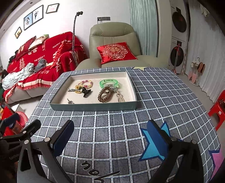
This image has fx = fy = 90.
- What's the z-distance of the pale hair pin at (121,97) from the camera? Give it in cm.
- About 29.9 cm
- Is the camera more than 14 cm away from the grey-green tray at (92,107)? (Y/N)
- Y
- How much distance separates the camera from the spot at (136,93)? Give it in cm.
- About 31.9 cm
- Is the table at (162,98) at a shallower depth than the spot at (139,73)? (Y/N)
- Y
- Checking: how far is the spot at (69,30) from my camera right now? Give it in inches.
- About 48.7 in
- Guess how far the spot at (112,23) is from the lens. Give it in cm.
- About 101.0 cm
